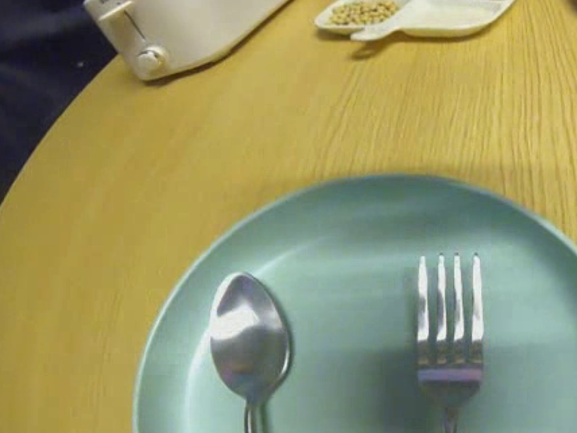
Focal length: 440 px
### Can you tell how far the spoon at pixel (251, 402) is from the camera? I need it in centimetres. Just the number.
16.7

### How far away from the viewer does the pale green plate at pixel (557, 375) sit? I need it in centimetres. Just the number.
12.5

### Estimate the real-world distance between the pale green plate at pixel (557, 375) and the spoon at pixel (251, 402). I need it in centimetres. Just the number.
12.3

